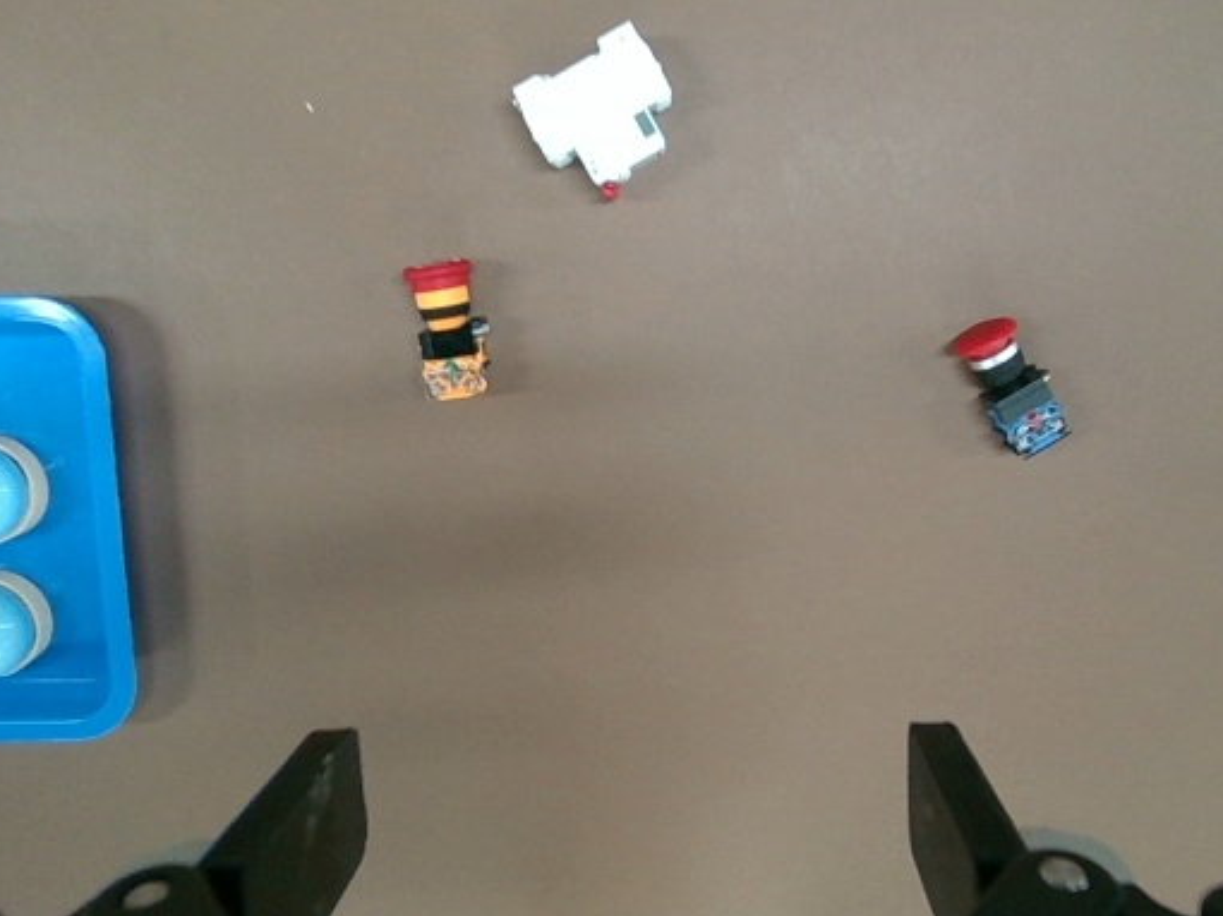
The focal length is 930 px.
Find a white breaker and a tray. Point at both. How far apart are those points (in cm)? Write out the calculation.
White breaker: pixel (591, 111), depth ≈ 49.4 cm
Tray: pixel (10, 363), depth ≈ 53.8 cm
Difference in the image plane ≈ 37.0 cm
Depth difference = 53.8 − 49.4 = 4.4 cm
Total distance = √(difference in the image plane² + depth difference²) = √(37.0² + 4.4²) = 37.3 cm
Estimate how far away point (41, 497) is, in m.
0.540
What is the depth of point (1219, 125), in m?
0.539
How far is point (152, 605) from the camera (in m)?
0.569
